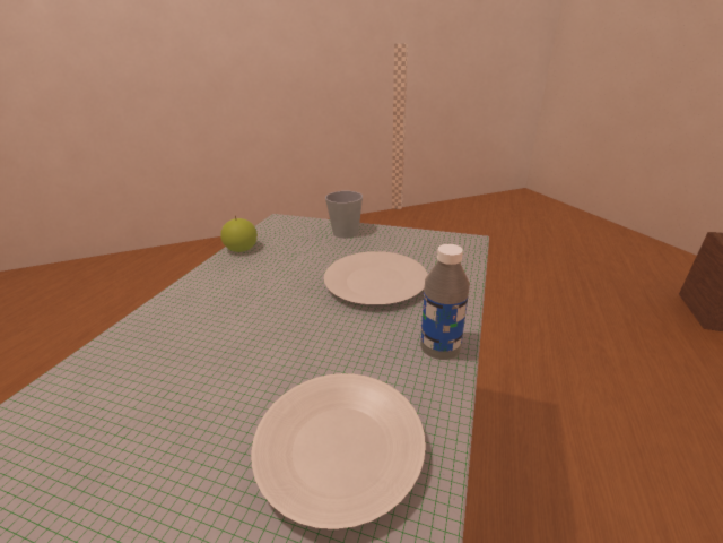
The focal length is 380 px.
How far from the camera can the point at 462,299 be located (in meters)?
0.476

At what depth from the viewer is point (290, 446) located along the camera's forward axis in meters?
0.405

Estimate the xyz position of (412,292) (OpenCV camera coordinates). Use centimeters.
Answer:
(8.7, 3.5, 64.2)

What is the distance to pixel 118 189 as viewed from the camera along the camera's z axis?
2387 mm

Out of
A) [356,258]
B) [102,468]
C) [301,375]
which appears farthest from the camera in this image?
[356,258]

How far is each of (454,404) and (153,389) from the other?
381mm

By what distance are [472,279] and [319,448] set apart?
42.6 centimetres

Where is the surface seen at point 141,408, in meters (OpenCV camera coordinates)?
(-0.267, 0.167, 0.460)

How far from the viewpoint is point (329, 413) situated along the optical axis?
44.2cm

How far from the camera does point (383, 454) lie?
0.396 m

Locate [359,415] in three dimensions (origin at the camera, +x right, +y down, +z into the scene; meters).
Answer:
(-0.002, 0.167, 0.438)

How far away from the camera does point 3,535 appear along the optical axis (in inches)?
13.38

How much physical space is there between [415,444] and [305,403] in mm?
136

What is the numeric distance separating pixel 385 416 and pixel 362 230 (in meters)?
0.549

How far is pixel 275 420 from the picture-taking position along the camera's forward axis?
1.380 feet

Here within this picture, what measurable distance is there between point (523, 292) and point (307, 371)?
1779 mm

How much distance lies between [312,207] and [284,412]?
256.9 cm

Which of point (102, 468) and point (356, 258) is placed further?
point (356, 258)

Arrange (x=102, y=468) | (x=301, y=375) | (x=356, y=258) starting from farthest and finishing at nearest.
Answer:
(x=356, y=258) > (x=301, y=375) > (x=102, y=468)

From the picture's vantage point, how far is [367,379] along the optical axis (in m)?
0.464

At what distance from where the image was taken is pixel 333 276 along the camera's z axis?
0.698m

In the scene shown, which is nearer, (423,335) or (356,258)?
(423,335)
